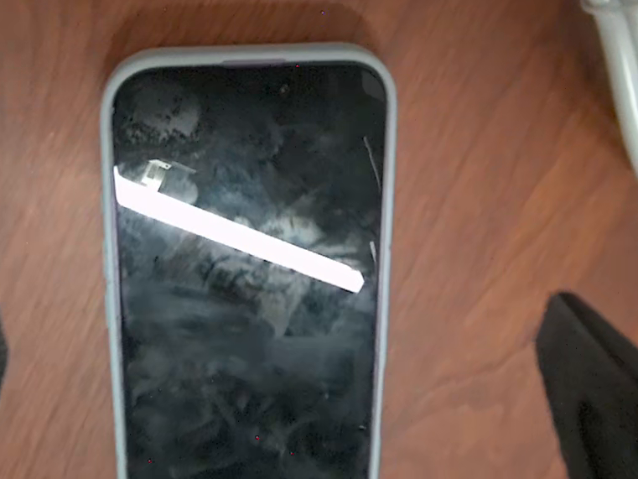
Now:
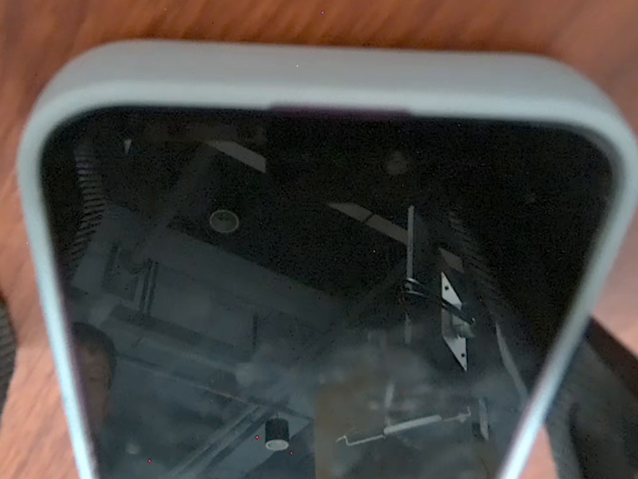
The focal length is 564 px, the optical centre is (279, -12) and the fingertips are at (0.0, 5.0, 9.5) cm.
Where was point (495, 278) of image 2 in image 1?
[342, 159]
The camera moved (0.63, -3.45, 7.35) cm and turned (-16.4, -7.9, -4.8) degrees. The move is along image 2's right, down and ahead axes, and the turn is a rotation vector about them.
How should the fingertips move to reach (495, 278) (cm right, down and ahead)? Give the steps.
Same point in image 1: (342, 159)
Lens distortion: small
With the camera's turn undone = (342, 159) rotated by (16.4, 7.9, 4.8) degrees = (410, 2)
Parallax in y = 2 − 278 = -276 px
Pixels from centre = 2 − (-12) = 14 px
Depth = (focal length × move down − pixels from centre × move ahead) ÷ parallax = (564 × (-3.45) − 14 × 7.35) ÷ (-276) = (-1945.8 − 102.9) ÷ (-276) = -2048.7 ÷ (-276) = 7.4 cm
Right of the camera ≈ 2.9 cm
Down from the camera ≈ 3.6 cm
Offset = (right, down, depth) − fingertips = (2.9, 3.6, 7.4) − (0.0, 5.0, 9.5) = (2.9, -1.4, -2.1) cm
Between the fingers? no
